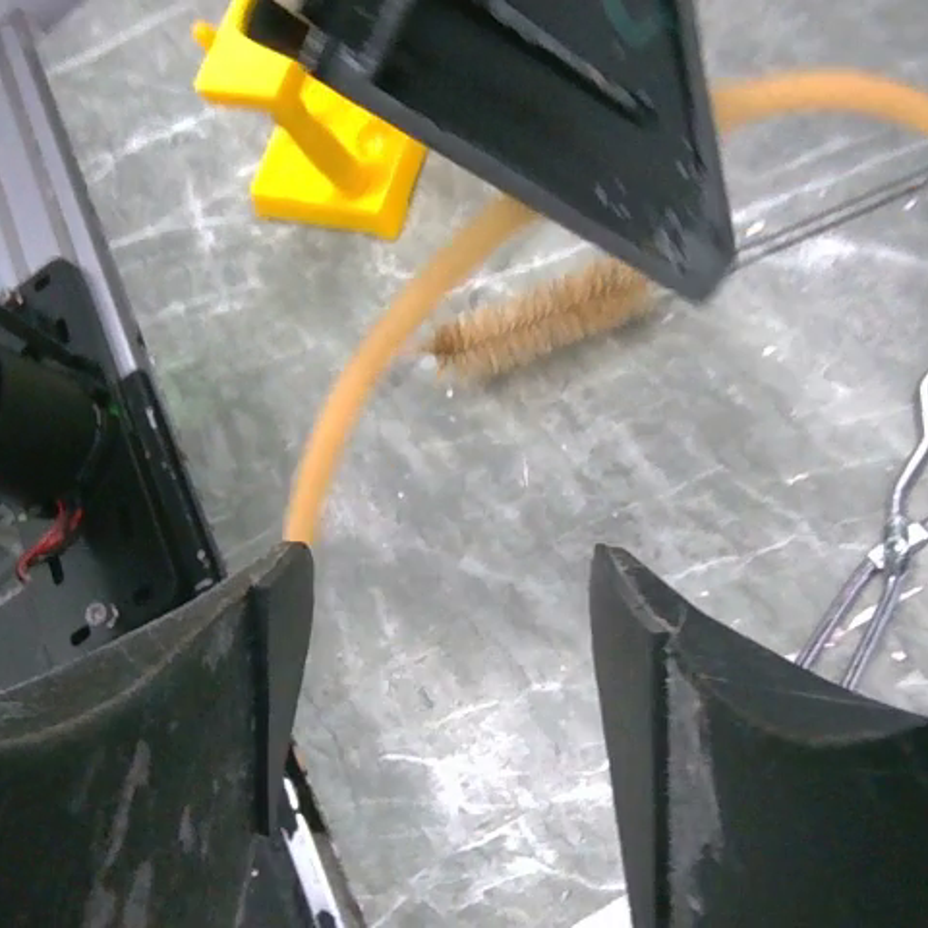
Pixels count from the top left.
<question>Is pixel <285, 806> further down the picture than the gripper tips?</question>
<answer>Yes.</answer>
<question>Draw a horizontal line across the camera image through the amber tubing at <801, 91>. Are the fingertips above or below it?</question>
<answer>Below.</answer>
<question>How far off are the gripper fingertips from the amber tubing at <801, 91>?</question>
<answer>10.3 inches.</answer>
